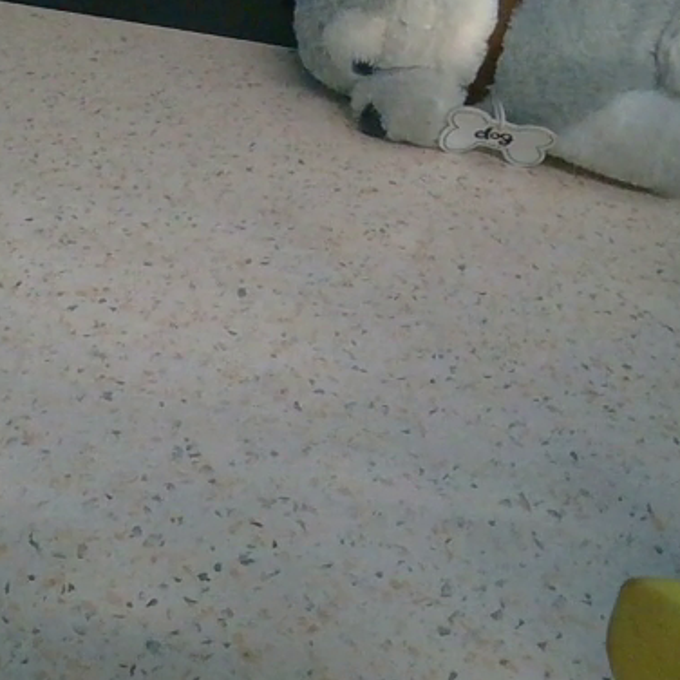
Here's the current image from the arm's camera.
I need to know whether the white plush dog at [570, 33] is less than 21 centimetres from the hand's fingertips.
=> No.
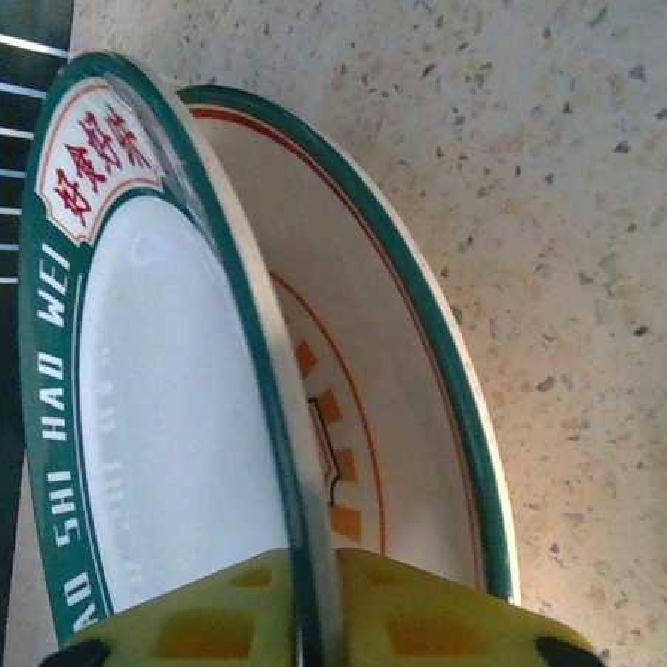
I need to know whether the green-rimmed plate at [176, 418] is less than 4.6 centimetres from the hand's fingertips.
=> No.
